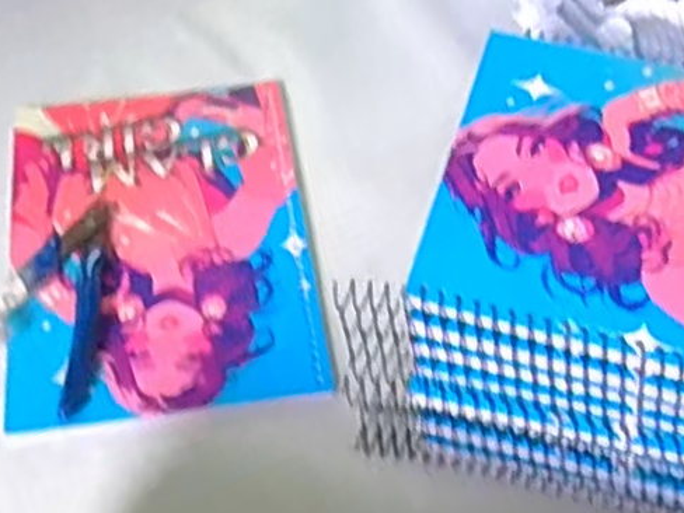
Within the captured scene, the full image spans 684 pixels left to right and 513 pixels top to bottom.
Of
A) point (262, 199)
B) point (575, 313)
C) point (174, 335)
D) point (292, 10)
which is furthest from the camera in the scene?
point (292, 10)

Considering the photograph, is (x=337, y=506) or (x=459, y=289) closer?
(x=459, y=289)

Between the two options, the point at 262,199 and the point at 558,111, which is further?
the point at 262,199

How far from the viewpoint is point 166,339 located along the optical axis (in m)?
0.448

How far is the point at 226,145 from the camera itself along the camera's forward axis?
0.517 m

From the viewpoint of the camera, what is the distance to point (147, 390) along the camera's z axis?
0.433 metres

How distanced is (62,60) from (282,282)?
21.6cm

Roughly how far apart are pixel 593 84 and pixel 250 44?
24.5cm

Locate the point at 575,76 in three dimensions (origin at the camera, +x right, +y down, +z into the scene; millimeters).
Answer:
(98, -76, 412)

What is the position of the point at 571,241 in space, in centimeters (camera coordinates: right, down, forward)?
(8.5, -0.5, 36.1)

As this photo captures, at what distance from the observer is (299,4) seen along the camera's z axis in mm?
599

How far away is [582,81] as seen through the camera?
410mm

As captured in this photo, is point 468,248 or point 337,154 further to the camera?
point 337,154

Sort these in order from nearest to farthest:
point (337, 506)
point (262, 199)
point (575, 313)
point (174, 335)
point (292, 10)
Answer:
point (575, 313) → point (337, 506) → point (174, 335) → point (262, 199) → point (292, 10)

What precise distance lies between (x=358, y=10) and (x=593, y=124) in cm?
23.6

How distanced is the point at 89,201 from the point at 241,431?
153 millimetres

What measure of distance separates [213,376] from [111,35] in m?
0.254

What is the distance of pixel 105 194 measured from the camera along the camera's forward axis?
49.6 cm

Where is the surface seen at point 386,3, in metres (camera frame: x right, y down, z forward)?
(0.027, -0.154, 0.591)

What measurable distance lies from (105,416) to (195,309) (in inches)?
2.61

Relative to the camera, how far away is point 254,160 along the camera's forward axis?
0.510 meters

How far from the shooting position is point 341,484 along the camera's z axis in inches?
16.02

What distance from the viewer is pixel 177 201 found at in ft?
1.625
